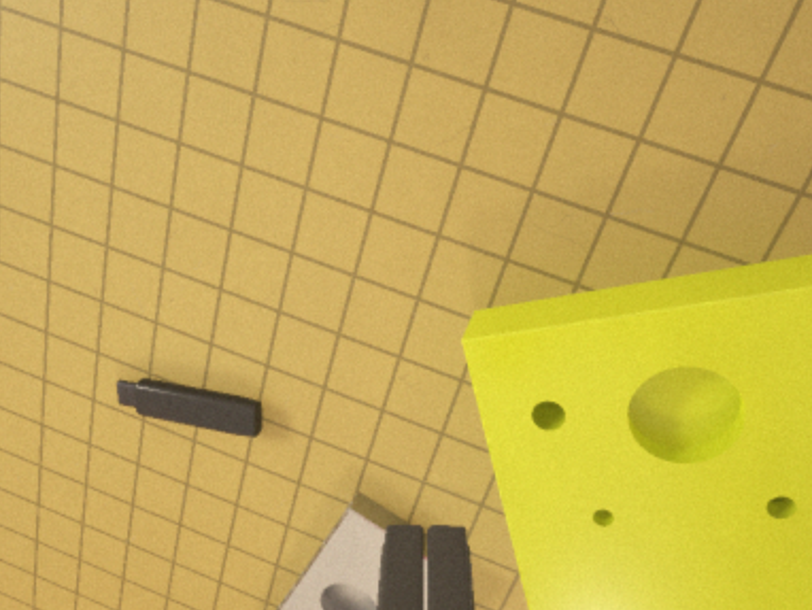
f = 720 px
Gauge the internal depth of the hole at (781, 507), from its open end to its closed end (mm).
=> 6
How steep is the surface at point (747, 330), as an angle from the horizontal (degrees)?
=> 0
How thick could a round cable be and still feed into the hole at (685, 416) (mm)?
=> 24
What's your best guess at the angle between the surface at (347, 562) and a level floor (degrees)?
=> 0
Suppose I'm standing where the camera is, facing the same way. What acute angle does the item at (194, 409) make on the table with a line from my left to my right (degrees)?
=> 4
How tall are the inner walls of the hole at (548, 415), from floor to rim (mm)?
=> 11
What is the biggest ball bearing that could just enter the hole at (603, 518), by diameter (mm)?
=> 5
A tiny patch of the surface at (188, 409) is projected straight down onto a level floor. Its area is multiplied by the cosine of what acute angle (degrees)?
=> 1
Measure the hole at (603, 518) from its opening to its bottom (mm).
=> 3
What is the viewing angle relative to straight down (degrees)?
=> 25
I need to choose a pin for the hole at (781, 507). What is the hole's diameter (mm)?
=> 6
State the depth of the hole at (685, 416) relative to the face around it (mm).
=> 6
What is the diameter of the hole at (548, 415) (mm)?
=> 8
